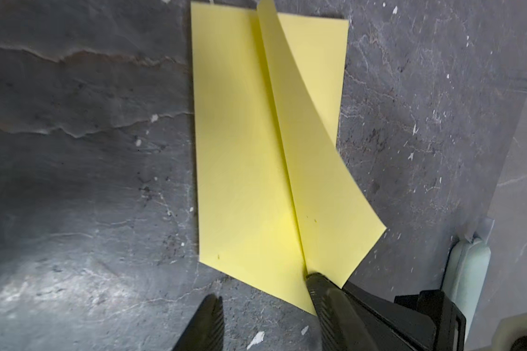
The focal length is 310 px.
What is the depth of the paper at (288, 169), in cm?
17.4
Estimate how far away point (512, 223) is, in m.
0.673
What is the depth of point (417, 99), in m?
0.272
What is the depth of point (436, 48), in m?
0.278
